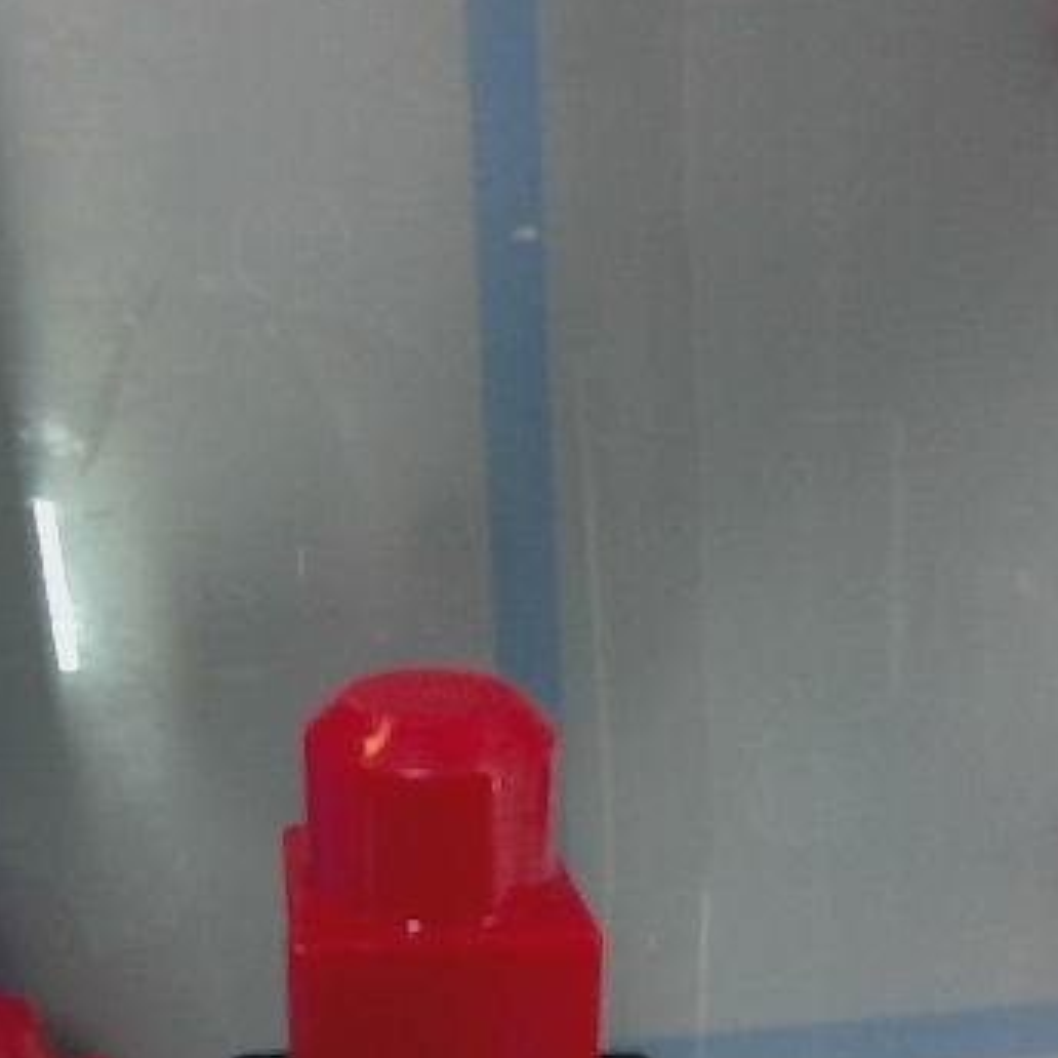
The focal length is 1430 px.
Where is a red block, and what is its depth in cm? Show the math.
Position in the image: (447, 939)
Edge pixels: (289, 984), (597, 977)
Size in pixels = √((597 − 289)² + (984 − 977)²) = 308 px
Actual size ≈ 3.0 cm
Distance = focal length × actual size ÷ size in pixels = 1430 × 3.0 ÷ 308 = 13.9 cm
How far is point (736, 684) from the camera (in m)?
0.215
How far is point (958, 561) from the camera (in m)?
0.212
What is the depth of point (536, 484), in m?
0.207
